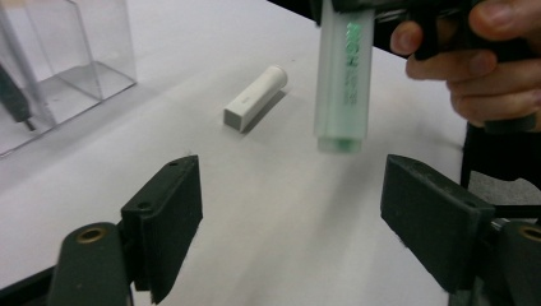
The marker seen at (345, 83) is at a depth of 124 mm.
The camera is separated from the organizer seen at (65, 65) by 190 mm.
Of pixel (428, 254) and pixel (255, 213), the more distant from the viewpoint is pixel (255, 213).
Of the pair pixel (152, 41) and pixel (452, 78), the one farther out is pixel (152, 41).
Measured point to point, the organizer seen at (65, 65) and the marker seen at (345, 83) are 190 mm apart.
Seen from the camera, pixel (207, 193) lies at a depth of 196 mm.
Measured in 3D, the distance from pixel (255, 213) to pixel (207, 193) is 37 mm.
